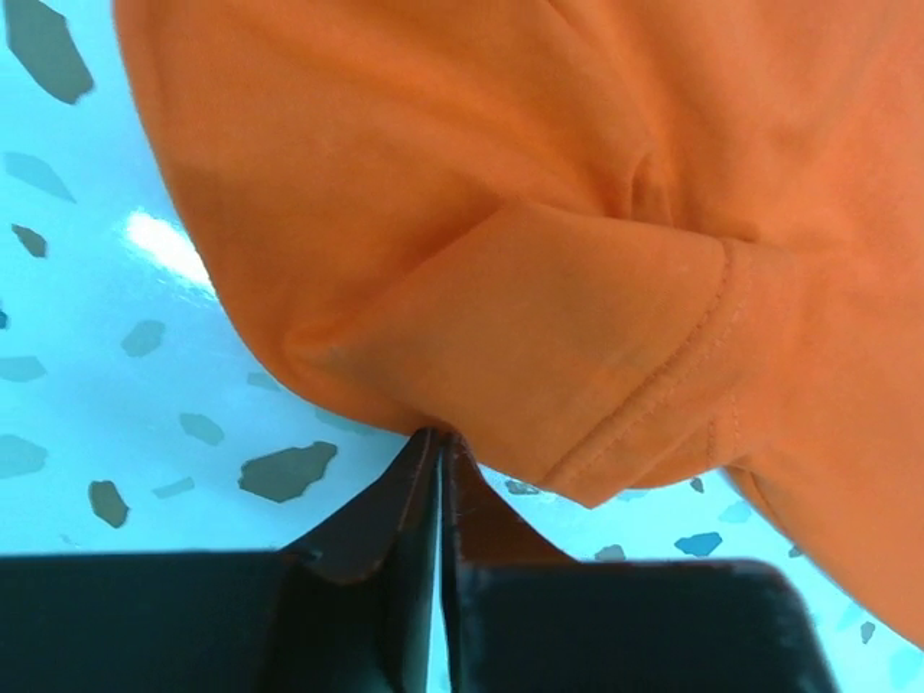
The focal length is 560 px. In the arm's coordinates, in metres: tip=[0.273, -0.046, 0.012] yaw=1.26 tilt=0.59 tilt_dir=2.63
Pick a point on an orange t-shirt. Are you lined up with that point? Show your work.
Orange t-shirt: pixel (601, 237)
Going straight down, the gripper lands at: (439, 439)
Offset right in the picture: about 0.033 m
Offset up in the picture: about 0.054 m
Picture right, in the arm's axes = (cos(yaw), sin(yaw)) = (cos(1.26), sin(1.26)) = (0.306, 0.952)
Picture up, in the arm's axes = (-sin(yaw), cos(yaw)) = (-0.952, 0.306)
Move = offset right * picture right + offset up * picture up = 0.033 * (0.306, 0.952) + 0.054 * (-0.952, 0.306) = (-0.041, 0.048) m
New position = tip + move = (0.273, -0.046) + (-0.041, 0.048) = (0.232, 0.002) m
Length of the move = sqrt((-0.041)^2 + 0.048^2) = 0.063 m
Lined up (within 0.02 m)? 0.063 >= 0.02, so no
